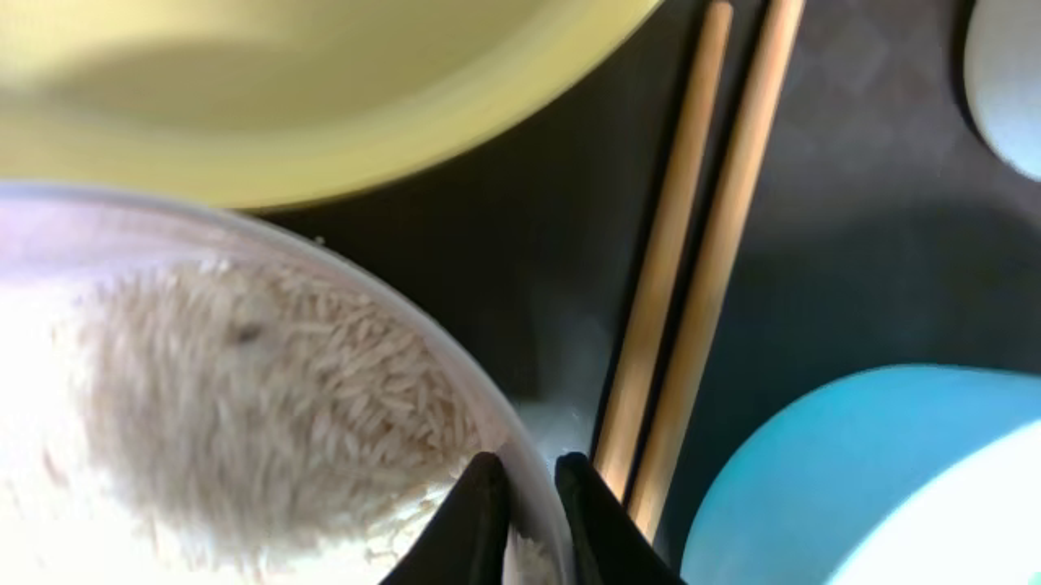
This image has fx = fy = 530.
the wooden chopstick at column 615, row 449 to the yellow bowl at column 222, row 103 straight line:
99 millimetres
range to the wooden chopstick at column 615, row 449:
113 millimetres
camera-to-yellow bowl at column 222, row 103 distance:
87 millimetres
